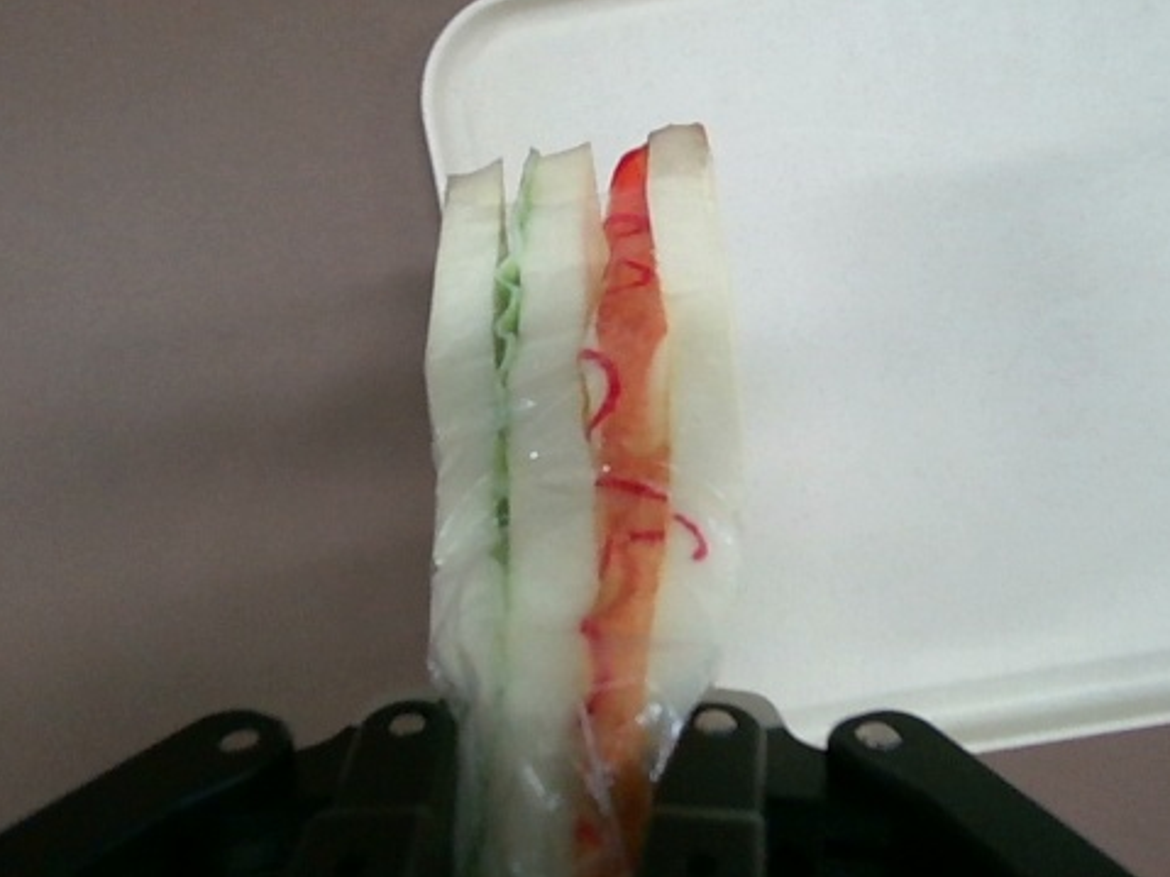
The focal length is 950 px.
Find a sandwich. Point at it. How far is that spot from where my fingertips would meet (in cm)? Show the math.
Where the fingertips would meet: at (586, 646), depth ≈ 16.3 cm
Sandwich: at (582, 477), depth ≈ 13.7 cm
Forward = object depth − fingertip depth = 13.7 − 16.3 = -2.6 cm
Right of the fingertips ≈ 0.1 cm
Down from the fingertips ≈ -3.3 cm
Total distance = √(forward² + right² + down²) = √((-2.6)² + 0.1² + (-3.3)²) = 4.2 cm
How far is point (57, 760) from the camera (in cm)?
33.2
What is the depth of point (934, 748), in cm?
10.9
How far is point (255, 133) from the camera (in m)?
0.305
